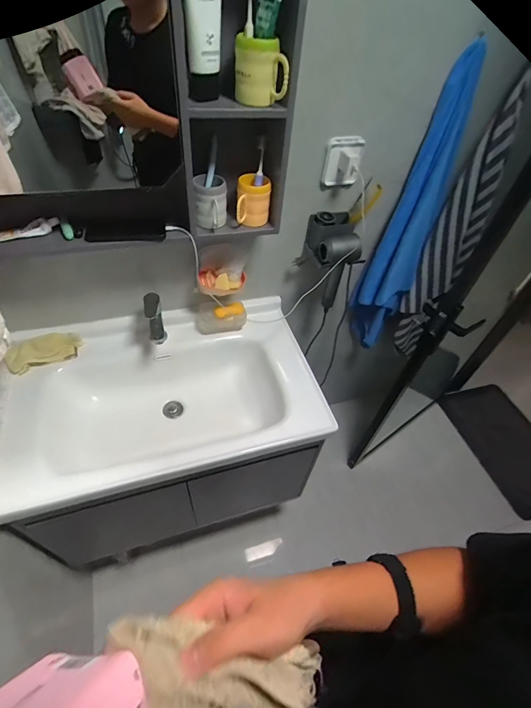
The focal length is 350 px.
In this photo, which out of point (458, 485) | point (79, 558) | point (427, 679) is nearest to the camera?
point (427, 679)

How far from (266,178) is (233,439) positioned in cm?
70.9

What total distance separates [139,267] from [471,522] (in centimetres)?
178.0

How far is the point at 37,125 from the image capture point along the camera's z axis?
5.713 feet

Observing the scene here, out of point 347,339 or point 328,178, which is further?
point 347,339

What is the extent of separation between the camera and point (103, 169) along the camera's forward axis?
2.009m

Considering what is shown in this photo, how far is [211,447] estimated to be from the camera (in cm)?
104.7

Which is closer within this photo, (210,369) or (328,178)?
(328,178)

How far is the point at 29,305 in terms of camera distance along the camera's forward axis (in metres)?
0.982

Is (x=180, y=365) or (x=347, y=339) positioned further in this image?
(x=347, y=339)

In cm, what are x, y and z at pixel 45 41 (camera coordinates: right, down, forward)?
(-94.6, -134.5, 150.9)

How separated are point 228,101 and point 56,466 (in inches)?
36.42

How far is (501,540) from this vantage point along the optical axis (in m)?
0.361

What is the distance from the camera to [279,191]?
0.796 metres

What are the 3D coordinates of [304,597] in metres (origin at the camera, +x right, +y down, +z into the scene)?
(0.034, 0.212, 0.305)

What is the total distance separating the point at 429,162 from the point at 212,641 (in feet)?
3.573

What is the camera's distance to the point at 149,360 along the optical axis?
1.079 meters

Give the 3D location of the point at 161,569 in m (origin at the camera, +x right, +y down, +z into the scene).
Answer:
(-0.403, 0.833, 1.358)

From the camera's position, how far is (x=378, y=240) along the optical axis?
1.105 meters

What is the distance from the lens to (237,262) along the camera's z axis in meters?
0.971

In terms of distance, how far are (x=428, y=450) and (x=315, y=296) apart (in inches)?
44.88

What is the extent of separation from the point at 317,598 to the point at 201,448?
0.778m

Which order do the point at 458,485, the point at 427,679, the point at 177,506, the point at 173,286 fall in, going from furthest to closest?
1. the point at 458,485
2. the point at 177,506
3. the point at 173,286
4. the point at 427,679
